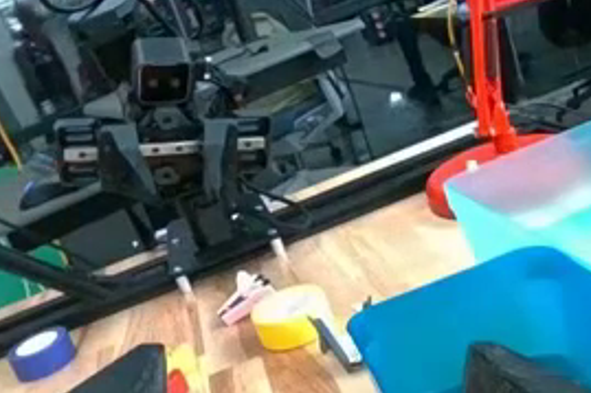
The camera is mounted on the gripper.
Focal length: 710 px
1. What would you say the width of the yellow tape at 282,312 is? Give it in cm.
Around 5.8cm, I'd say.
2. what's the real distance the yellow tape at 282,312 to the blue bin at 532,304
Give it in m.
Around 0.199m, point to point.
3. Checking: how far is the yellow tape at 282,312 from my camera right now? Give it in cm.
It's roughly 55.7cm from the lens.
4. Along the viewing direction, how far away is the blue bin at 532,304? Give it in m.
Depth: 0.420m.
